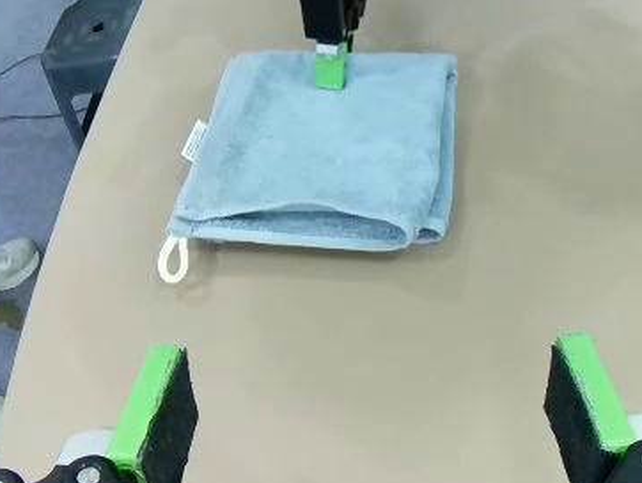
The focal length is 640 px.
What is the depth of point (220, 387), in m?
0.37
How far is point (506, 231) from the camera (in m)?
0.41
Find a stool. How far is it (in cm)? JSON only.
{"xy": [89, 45], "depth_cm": 134.6}
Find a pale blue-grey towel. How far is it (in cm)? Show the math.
Pixel: (321, 146)
Opposite edges: (195, 150), (452, 153)
Size in pixels = √((452 − 195)² + (153 − 150)²) = 257 px
True size ≈ 18.7 cm
Distance from the camera = focal length × true size ÷ size in pixels = 640 × 18.7 ÷ 257 = 46.6 cm
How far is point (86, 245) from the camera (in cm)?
44.1
